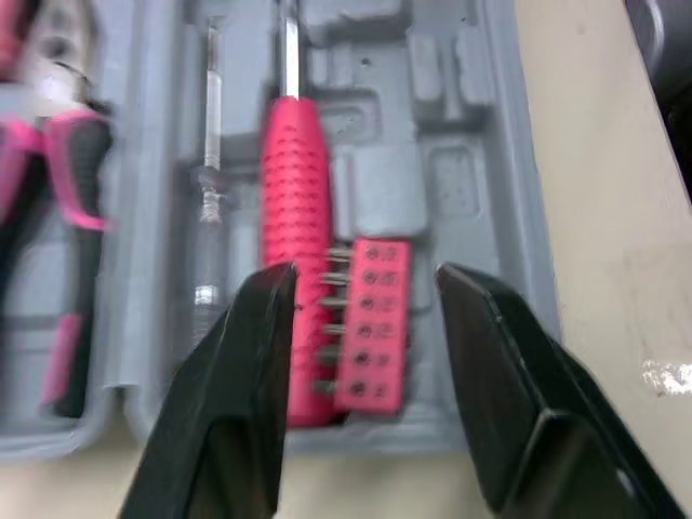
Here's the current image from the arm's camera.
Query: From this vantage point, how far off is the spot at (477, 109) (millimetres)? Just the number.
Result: 130
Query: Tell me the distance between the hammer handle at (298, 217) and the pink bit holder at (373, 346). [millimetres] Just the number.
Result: 44
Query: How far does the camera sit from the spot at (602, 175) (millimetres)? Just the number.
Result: 138
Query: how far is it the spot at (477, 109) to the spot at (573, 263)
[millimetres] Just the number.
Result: 57
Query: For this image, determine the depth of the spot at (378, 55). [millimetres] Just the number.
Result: 144
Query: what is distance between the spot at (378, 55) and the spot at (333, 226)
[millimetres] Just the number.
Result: 63
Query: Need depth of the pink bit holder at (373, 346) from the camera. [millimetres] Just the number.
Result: 115
